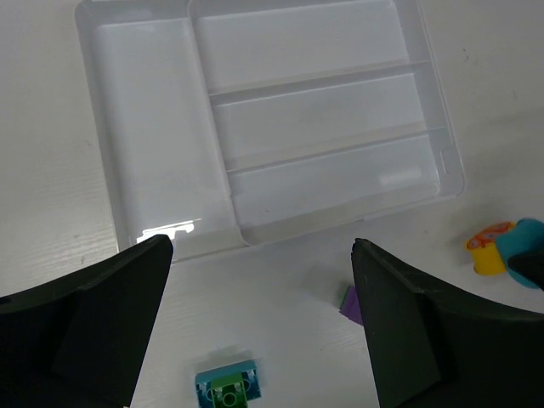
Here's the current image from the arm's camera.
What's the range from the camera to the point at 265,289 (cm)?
37.1 centimeters
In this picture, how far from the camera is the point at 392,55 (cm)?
41.3 centimeters
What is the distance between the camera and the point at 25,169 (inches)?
13.1 inches
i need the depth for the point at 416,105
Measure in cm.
41.6 centimeters
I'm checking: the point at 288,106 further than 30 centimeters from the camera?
yes
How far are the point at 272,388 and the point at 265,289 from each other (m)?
0.109 meters
